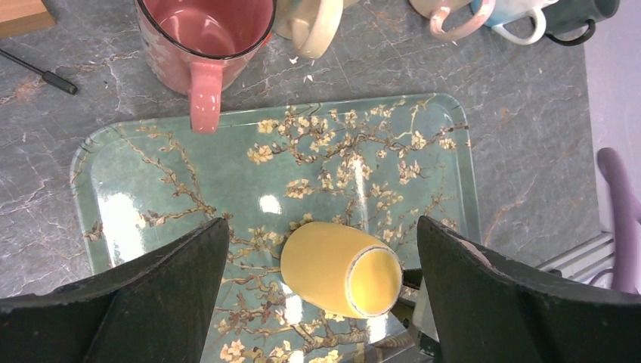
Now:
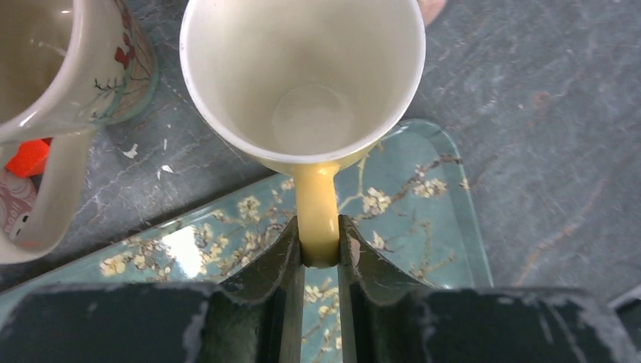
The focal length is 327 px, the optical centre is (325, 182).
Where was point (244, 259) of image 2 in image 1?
[342, 150]
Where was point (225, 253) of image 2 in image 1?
[331, 142]
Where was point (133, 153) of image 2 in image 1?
[294, 61]
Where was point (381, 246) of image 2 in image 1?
[418, 171]
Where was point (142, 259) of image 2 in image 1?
[283, 128]
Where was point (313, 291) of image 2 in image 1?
[376, 188]
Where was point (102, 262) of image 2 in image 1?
[260, 121]
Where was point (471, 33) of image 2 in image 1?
[473, 62]
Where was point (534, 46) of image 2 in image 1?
[502, 81]
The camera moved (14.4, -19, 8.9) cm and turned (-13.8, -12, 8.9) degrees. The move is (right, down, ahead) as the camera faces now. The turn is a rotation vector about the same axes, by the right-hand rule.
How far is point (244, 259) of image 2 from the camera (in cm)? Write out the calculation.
Same point in image 1: (342, 150)
Lens distortion: small
Without the rotation = (342, 150) rotated by (13.8, 12, -8.9) degrees = (403, 56)
Parallax in y = 56 - 259 = -203 px
Pixels from centre = 56 - 182 = -126 px
Depth = (focal length · move down - pixels from centre · move ahead) / parallax = (327 · (-19) - (-126) · 8.9) / (-203) = (-6213 - (-1121.4)) / (-203) = -5091.6 / (-203) = 25.1 cm
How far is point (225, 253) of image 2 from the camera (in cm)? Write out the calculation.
Same point in image 1: (331, 142)
Lens distortion: small
Without the rotation = (331, 142) rotated by (13.8, 12, -8.9) degrees = (390, 50)
Parallax in y = 50 - 253 = -203 px
Pixels from centre = 50 - 182 = -132 px
Depth = (focal length · move down - pixels from centre · move ahead) / parallax = (327 · (-19) - (-132) · 8.9) / (-203) = (-6213 - (-1174.8)) / (-203) = -5038.2 / (-203) = 24.8 cm
